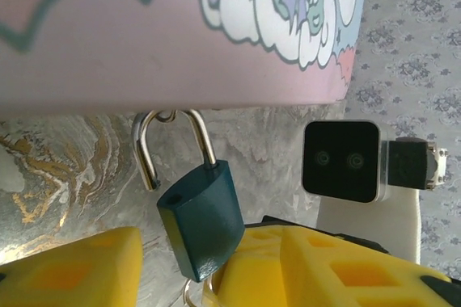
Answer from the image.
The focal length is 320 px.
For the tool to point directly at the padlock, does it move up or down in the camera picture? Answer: up
